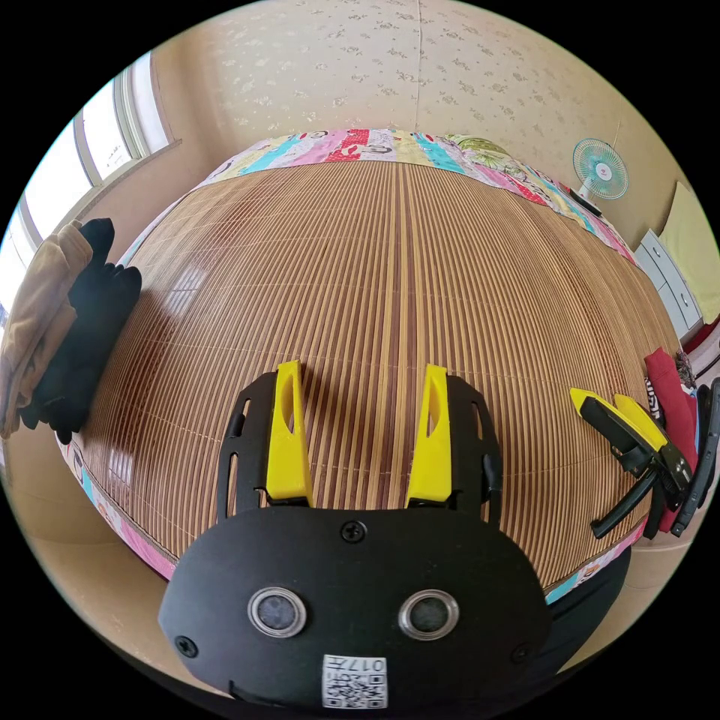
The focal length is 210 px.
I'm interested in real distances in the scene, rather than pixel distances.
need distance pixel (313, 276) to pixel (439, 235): about 20.7 centimetres
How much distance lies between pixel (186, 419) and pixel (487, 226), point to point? about 54.2 centimetres
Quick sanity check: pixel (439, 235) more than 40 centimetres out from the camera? no
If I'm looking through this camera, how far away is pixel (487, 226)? about 30.3 centimetres
